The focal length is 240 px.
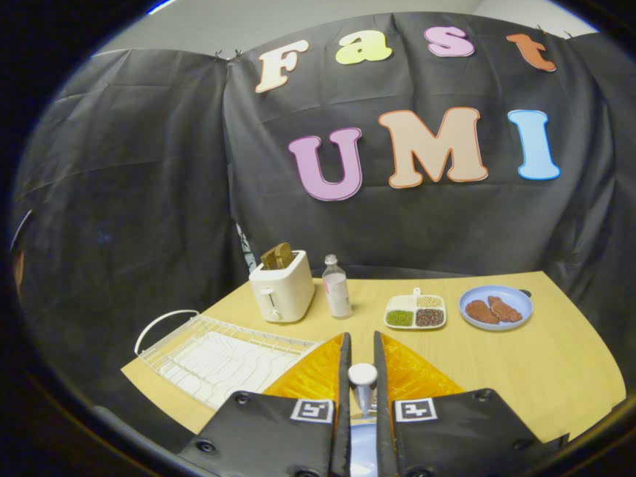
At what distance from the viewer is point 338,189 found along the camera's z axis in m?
0.893

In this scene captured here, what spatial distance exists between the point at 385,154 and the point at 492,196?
0.413 meters

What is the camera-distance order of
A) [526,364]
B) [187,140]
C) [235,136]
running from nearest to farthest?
[526,364]
[187,140]
[235,136]

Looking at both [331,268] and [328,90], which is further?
[328,90]

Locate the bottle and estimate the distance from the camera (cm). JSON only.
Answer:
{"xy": [336, 287], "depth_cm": 57.3}

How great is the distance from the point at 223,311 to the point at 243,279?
374mm

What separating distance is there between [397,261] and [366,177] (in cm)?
38.1

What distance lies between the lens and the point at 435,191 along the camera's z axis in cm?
72.7

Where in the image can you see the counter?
(551, 364)

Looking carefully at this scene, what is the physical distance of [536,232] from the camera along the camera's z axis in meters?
0.565

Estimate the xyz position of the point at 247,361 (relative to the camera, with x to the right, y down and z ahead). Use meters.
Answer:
(-0.181, 0.324, 0.477)

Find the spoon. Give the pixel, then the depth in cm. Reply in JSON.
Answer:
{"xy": [362, 375], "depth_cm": 9.0}

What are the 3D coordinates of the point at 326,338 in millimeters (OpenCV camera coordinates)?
(10, 284, 550)

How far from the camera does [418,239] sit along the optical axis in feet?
2.632

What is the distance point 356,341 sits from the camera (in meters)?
0.515

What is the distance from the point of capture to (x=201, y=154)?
3.125ft

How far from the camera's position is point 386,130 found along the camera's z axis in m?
0.744

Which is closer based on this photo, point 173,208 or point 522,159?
point 522,159

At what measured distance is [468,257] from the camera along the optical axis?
2.379 ft

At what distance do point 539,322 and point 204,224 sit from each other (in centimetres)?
124.8

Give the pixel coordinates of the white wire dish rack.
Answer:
[222,357]
